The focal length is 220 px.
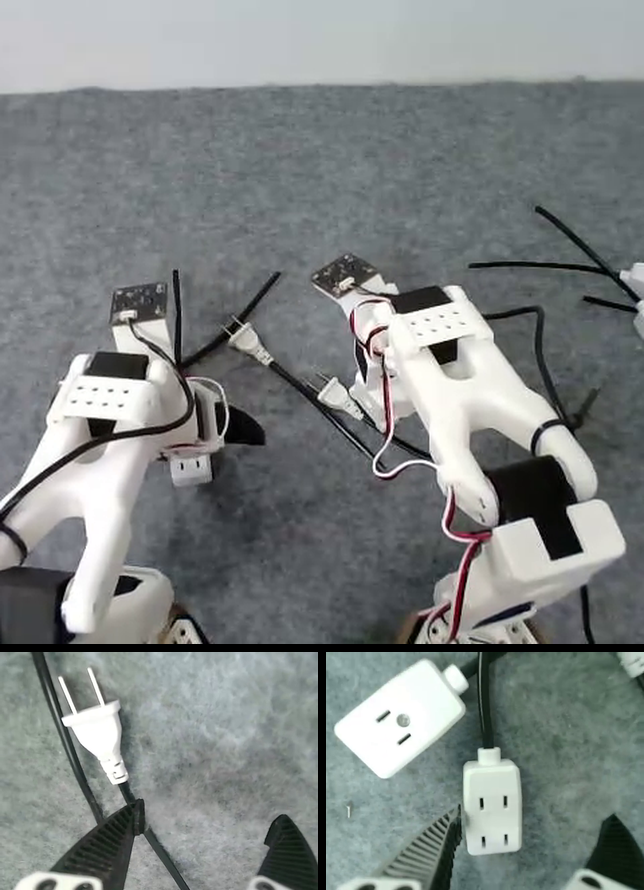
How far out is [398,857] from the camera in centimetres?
8.6

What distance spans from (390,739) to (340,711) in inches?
1.49

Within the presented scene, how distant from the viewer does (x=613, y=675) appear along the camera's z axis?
0.108m

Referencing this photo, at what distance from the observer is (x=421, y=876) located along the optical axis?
0.254 feet

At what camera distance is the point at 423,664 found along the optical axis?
8.8 centimetres

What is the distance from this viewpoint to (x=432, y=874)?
0.254ft

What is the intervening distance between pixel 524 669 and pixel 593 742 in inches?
2.08

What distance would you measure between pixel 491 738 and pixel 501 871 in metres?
0.094

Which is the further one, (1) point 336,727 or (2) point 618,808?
(2) point 618,808

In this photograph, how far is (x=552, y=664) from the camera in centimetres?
10.5

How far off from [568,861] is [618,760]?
74 mm

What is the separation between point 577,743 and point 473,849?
0.079 m

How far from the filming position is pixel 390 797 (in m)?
0.128

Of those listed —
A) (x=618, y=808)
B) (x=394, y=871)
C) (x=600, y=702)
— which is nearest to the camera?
(x=394, y=871)

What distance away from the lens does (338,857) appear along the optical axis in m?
0.142

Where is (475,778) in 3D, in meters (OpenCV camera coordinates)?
(-0.004, 0.003, 0.108)

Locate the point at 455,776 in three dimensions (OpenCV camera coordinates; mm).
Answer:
(-16, 3, 124)

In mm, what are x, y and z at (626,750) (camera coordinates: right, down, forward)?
(78, -11, 122)

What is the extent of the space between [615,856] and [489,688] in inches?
3.49

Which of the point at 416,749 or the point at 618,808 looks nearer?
the point at 416,749

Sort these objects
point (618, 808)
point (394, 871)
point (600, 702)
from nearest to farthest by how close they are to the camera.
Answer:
point (394, 871) → point (600, 702) → point (618, 808)

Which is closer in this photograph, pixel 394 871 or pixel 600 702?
pixel 394 871

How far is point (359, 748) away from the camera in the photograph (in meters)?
0.094
